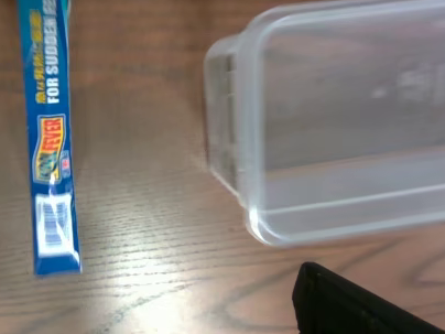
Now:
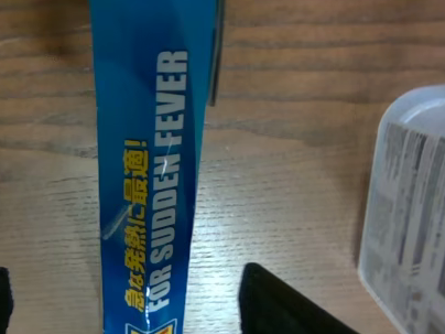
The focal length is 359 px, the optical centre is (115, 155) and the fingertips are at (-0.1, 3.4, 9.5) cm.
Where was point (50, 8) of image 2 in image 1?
out of view
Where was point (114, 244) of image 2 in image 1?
[28, 68]
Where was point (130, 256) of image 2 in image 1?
[36, 72]
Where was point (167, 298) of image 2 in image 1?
[58, 98]
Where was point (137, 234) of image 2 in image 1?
[38, 58]
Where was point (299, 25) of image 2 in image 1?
[150, 3]
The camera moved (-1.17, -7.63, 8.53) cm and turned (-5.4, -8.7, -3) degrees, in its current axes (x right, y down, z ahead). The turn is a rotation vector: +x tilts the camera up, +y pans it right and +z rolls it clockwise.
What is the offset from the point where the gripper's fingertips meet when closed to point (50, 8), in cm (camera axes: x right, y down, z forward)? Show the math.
In image 1: out of view, so can't triangulate
Depth by eye: about 16.2 cm
Right of the camera = (x - centre x) * depth / focal length = (50 - 115) * 16.2 / 359 = -2.9 cm
Down from the camera = (y - centre y) * depth / focal length = (8 - 155) * 16.2 / 359 = -6.6 cm
From the fingertips = (right, down, depth) - fingertips = (-2.9, -6.6, 16.2) - (-0.1, 3.4, 9.5) = (-2.8, -10.0, 6.7) cm
Would closing now pinch that exact spot? no
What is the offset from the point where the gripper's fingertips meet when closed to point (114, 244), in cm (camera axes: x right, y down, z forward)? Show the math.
In image 1: (28, 68)
Lens distortion: small
Corrected for the turn = (28, 68) rotated by (5.4, 8.7, 3) degrees = (88, 31)
Parallax in y = 31 - 244 = -213 px
Pixels from centre = 31 - 155 = -124 px
Depth = (focal length * move down - pixels from centre * move ahead) / parallax = (359 * (-7.63) - (-124) * 8.53) / (-213) = (-2739.17 - (-1057.72)) / (-213) = -1681.45 / (-213) = 7.9 cm
Right of the camera = (x - centre x) * depth / focal length = (114 - 115) * 7.9 / 359 = 0.0 cm
Down from the camera = (y - centre y) * depth / focal length = (244 - 155) * 7.9 / 359 = 2.0 cm
From the fingertips = (right, down, depth) - fingertips = (0.0, 2.0, 7.9) - (-0.1, 3.4, 9.5) = (0.1, -1.4, -1.6) cm
Would closing now pinch that exact spot? no
